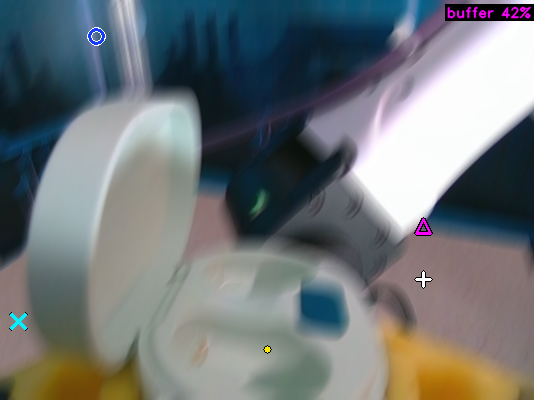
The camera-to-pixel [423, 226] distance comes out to 0.67 metres.
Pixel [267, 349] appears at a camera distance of 0.07 metres.
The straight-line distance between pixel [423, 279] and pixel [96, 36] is 0.66 metres.
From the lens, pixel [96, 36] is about 0.73 metres away.
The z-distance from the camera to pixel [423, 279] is 0.56 metres.
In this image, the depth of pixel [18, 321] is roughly 0.51 metres.
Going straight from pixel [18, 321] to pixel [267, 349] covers 0.55 metres.
